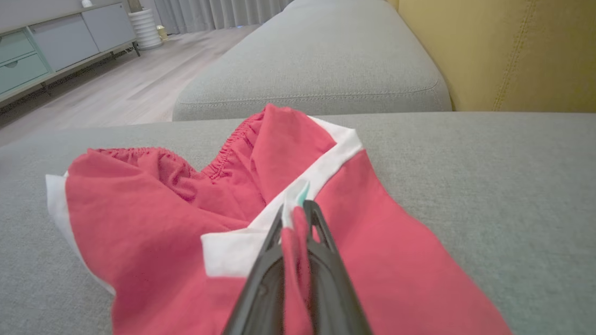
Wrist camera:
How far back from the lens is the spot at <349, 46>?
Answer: 0.586 metres.
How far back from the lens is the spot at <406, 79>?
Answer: 0.472 metres.
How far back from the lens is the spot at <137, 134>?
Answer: 0.345 metres.
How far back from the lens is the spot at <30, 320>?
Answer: 0.140 metres.
